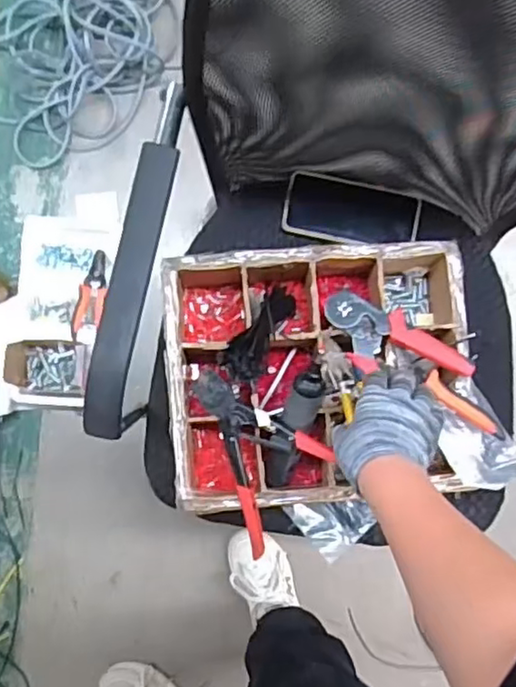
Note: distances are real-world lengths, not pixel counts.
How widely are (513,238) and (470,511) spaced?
66.8cm

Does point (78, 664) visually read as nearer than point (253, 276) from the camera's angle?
No

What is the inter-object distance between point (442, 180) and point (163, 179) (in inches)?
13.14

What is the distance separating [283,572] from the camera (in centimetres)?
111.9

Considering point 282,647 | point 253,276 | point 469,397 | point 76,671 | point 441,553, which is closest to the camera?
point 441,553

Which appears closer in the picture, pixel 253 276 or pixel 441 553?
pixel 441 553

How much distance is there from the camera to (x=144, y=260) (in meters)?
0.61

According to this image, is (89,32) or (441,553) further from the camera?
(89,32)

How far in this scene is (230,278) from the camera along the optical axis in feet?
2.54

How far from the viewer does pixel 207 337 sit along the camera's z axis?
2.525 feet

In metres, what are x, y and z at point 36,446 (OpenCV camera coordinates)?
(-0.402, 0.188, 1.181)

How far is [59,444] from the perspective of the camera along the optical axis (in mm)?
1159

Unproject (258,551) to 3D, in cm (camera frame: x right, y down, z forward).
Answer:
(0.1, 21.8, 66.3)

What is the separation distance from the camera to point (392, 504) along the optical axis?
0.47 meters

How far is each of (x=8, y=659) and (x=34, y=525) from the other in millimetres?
235

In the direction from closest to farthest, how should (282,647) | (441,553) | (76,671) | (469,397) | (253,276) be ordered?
(441,553)
(469,397)
(253,276)
(282,647)
(76,671)

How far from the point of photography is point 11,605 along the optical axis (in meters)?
1.13

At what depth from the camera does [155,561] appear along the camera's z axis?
1.16 m

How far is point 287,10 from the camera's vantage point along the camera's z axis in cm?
75.9

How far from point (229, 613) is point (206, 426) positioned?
21.22 inches

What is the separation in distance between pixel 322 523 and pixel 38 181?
2.684ft

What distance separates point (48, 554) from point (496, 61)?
1035 mm

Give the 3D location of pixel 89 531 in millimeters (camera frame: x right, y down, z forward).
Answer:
(-306, 343, 1166)
